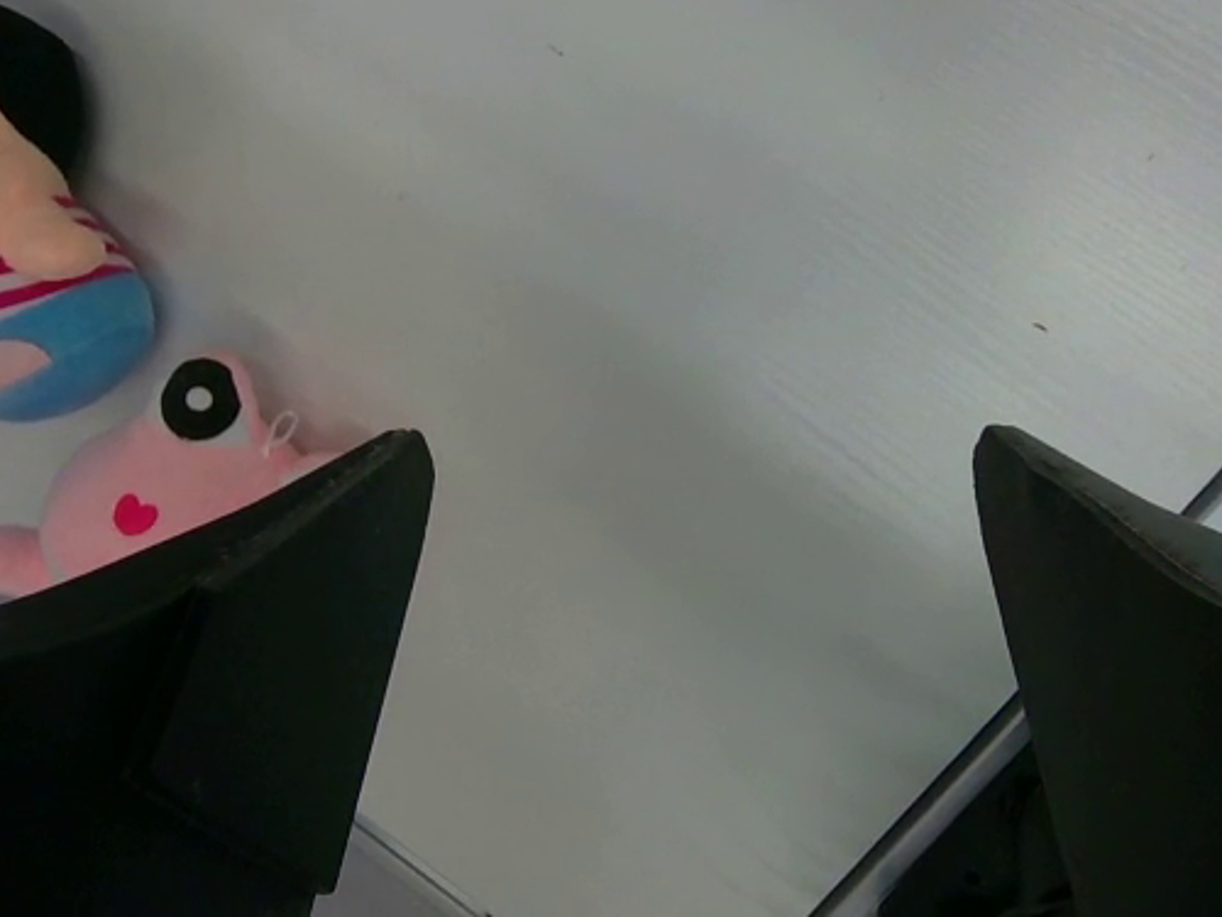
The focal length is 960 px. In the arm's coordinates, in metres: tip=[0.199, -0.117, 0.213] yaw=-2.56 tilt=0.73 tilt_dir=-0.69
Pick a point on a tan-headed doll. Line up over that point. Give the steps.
Tan-headed doll: at (10, 282)
Going straight down, the gripper lands at: (850, 290)
Gap right in the image ≈ -0.294 m
Gap up in the image ≈ 0.006 m
Image right, in the arm's axes = (cos(yaw), sin(yaw)) = (cos(-2.56), sin(-2.56)) = (-0.836, -0.549)
Image up, in the arm's axes = (-sin(yaw), cos(yaw)) = (0.549, -0.836)
Move = gap right × image right + gap up × image up = -0.294 × (-0.836, -0.549) + 0.006 × (0.549, -0.836) = (0.249, 0.156) m
Goal = tip + move = (0.199, -0.117) + (0.249, 0.156) = (0.448, 0.039) m
Distance to move = √(0.249² + 0.156²) = 0.294 m
Already lined up (within 0.02 m)? 0.294 ≥ 0.02, so no
